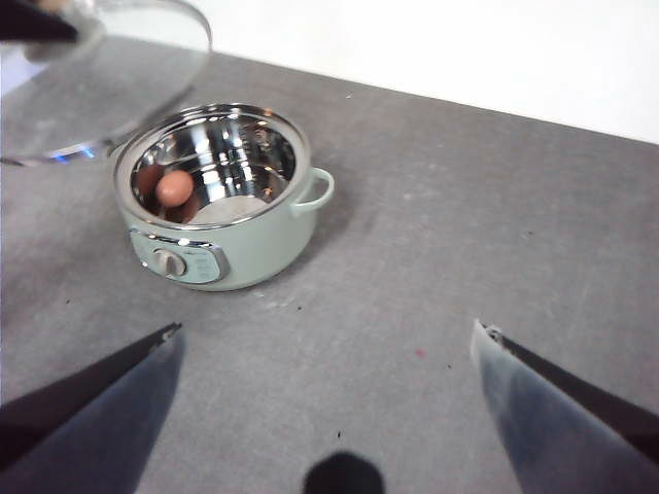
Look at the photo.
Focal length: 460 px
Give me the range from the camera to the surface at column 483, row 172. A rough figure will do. approx. 74 centimetres
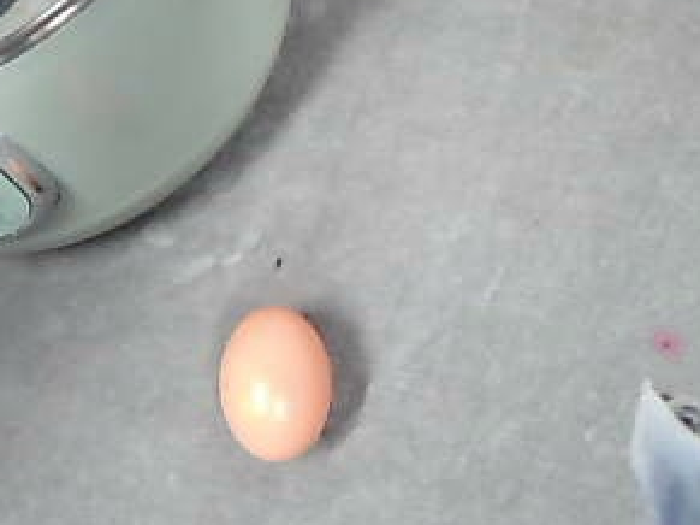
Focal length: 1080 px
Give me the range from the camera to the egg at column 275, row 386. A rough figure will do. approx. 40 centimetres
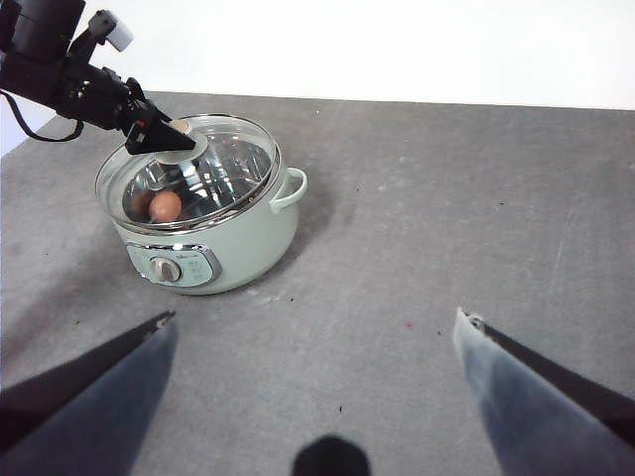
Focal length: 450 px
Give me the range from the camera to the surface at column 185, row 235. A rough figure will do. approx. 52 centimetres
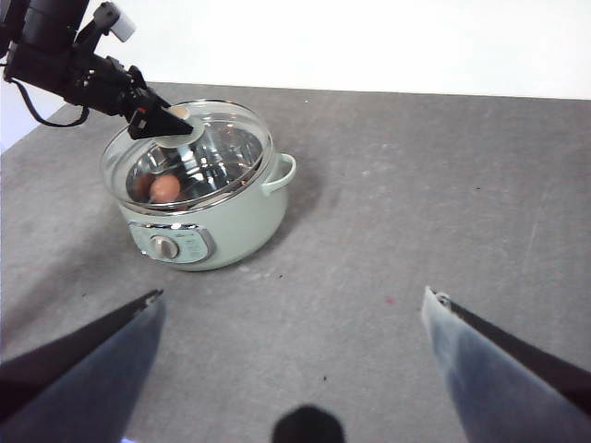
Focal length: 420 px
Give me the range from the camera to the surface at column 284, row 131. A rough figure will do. approx. 84 centimetres
